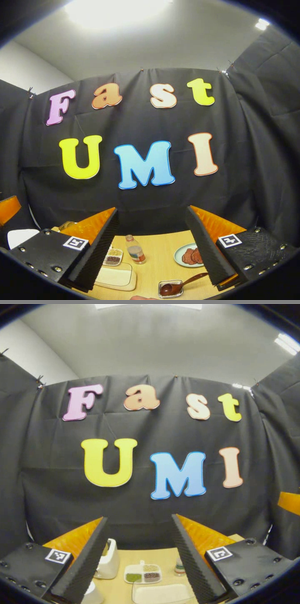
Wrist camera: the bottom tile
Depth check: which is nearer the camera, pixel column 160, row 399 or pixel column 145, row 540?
Pixel column 145, row 540 is in front.
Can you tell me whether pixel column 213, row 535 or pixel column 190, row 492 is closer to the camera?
Pixel column 213, row 535 is closer to the camera.
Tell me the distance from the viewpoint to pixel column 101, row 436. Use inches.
Roughly 33 in.
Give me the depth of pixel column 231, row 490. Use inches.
It's roughly 30 in from the lens.
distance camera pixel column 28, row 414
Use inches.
It's 29 in away.
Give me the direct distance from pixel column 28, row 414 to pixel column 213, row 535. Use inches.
Just about 49 in.
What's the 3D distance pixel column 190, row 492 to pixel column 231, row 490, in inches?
Around 11 in.
